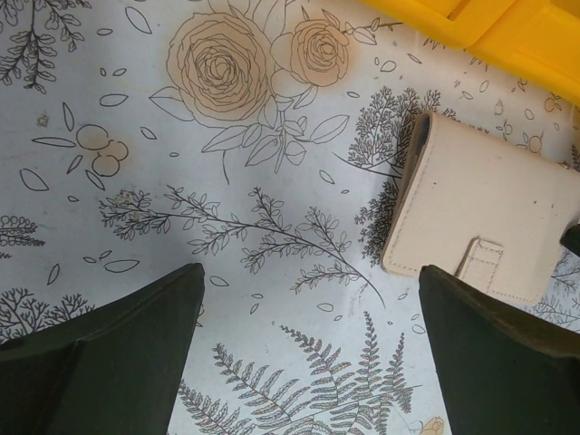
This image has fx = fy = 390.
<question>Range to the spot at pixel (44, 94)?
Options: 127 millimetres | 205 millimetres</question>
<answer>127 millimetres</answer>
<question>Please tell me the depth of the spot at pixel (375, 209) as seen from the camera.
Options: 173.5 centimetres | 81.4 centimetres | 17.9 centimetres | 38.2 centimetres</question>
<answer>17.9 centimetres</answer>
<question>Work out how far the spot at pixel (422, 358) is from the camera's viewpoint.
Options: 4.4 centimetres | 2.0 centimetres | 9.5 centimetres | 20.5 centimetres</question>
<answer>20.5 centimetres</answer>
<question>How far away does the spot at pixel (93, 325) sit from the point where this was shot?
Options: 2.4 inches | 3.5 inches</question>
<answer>3.5 inches</answer>
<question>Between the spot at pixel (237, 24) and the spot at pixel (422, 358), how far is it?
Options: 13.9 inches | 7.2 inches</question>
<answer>7.2 inches</answer>
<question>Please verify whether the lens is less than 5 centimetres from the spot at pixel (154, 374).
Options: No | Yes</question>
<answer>No</answer>
